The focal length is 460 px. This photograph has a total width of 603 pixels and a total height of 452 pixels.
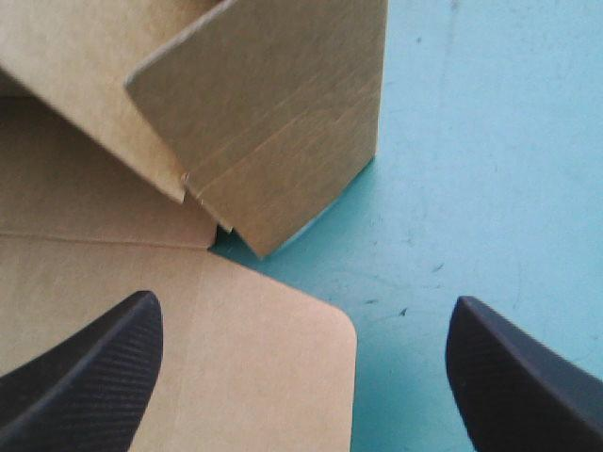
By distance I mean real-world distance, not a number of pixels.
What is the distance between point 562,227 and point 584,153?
5.0cm

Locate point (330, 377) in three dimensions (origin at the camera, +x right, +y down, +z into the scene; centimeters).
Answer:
(1.7, 9.7, 26.2)

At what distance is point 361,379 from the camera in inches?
10.31

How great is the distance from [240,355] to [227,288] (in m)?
0.040

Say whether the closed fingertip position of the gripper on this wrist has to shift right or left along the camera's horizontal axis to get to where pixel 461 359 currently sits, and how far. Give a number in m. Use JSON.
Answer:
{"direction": "right", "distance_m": 0.037}

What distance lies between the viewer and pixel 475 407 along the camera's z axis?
106 mm

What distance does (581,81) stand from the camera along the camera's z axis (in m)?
0.300

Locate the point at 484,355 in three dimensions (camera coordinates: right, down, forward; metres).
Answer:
(0.040, 0.033, 0.101)

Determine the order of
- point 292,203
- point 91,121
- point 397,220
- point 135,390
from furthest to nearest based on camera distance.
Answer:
point 397,220
point 292,203
point 91,121
point 135,390

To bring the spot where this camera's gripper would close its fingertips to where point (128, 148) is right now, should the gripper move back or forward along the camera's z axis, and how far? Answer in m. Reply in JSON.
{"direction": "forward", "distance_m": 0.036}

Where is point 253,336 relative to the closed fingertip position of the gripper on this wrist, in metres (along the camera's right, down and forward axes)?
(-0.028, 0.046, 0.151)

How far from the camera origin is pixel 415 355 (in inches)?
10.34

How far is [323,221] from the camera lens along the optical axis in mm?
292

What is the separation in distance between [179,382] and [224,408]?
3.0 cm

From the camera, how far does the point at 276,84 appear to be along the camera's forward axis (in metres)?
0.155

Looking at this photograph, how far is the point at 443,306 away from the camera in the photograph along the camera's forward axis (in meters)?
0.269

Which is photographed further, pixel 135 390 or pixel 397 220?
pixel 397 220

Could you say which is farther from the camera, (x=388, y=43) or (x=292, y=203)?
(x=388, y=43)

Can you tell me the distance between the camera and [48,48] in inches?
5.20

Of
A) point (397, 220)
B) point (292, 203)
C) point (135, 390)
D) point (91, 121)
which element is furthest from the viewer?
point (397, 220)

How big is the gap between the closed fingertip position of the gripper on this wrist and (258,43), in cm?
8.0

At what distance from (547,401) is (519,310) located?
20.6 centimetres

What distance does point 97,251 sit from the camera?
30.0cm

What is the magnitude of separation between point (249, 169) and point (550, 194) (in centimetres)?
19.6

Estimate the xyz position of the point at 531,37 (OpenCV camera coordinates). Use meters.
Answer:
(0.154, -0.111, 0.313)

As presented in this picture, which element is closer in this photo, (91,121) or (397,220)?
(91,121)
